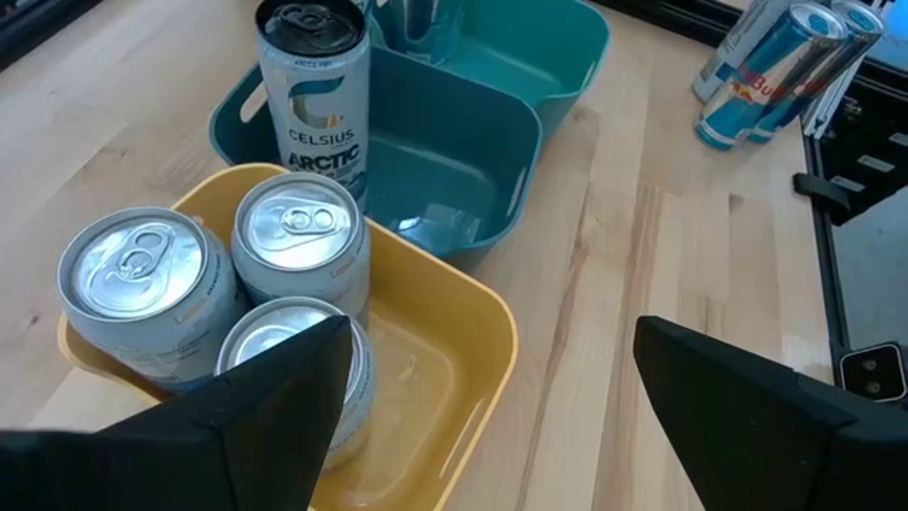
Q: I want to know the distance between the gripper fingertips and the yellow tray @ (443,331). Round it.
A: 20 cm
Q: How much should the claw move across and up or down to aim at the silver-and-blue soda can @ (805,34)? Round it.
A: right by 28 cm and up by 10 cm
Q: From the tips of the fingers, how far forward along the approach axis is the silver soda can @ (314,41)? Round it.
A: 15 cm
Q: left or right to line up w/ the silver soda can @ (314,41)?
A: left
Q: Which side would I find the silver-topped soda can @ (156,304) on relative to my fingers, left or right?
A: left
